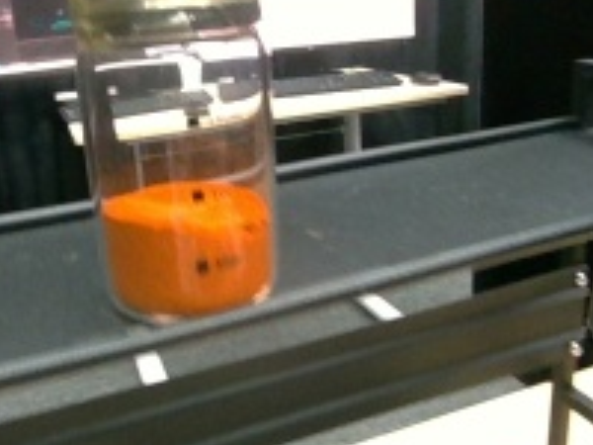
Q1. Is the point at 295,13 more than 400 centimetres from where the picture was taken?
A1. no

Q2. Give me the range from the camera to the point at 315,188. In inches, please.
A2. 11.7 inches or so.

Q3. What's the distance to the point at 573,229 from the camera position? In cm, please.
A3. 24.1 centimetres or so.

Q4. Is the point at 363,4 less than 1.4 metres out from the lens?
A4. no

